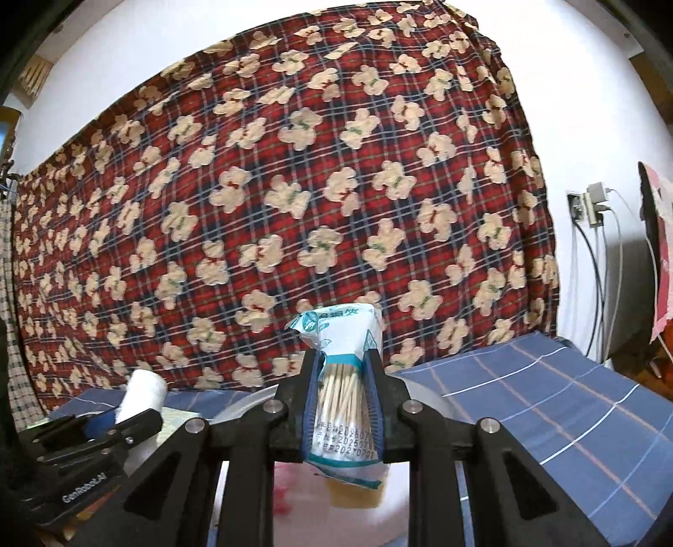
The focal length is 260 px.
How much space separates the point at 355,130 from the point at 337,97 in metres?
0.073

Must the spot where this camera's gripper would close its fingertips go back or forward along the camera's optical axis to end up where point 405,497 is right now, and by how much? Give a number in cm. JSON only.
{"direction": "forward", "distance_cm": 4.2}

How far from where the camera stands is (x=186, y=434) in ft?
0.197

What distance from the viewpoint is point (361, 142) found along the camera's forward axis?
15.48 inches

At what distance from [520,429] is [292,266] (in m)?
0.404

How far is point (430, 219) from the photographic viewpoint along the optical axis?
0.415m

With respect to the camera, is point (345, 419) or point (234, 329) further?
point (234, 329)

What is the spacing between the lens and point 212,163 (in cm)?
36.8

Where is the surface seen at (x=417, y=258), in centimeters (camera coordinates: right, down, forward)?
(13.3, -5.3, 42.6)

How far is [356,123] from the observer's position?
15.26 inches

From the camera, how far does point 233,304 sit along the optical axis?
414mm

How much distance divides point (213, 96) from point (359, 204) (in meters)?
0.383

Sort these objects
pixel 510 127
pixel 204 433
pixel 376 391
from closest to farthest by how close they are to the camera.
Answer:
1. pixel 204 433
2. pixel 376 391
3. pixel 510 127

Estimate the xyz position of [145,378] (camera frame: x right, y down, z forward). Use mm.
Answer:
(-152, 70, 151)

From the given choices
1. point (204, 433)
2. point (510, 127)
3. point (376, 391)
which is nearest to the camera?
point (204, 433)

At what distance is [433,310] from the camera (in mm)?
438

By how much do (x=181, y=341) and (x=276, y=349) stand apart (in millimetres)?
191

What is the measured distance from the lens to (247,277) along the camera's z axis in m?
0.409

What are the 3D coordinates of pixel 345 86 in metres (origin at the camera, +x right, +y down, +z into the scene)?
(0.011, -0.368, 0.362)

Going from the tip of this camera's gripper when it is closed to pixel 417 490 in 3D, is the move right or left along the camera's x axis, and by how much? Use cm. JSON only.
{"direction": "right", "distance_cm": 1.7}

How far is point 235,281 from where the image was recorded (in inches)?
16.06

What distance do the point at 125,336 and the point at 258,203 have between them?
40.6cm

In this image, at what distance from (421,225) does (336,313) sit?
1.094ft

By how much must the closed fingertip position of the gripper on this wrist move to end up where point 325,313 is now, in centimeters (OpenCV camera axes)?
(-0.9, -2.3, 1.4)

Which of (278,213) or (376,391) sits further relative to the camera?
(278,213)

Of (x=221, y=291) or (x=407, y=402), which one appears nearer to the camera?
(x=407, y=402)

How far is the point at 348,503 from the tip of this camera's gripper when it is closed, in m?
0.156
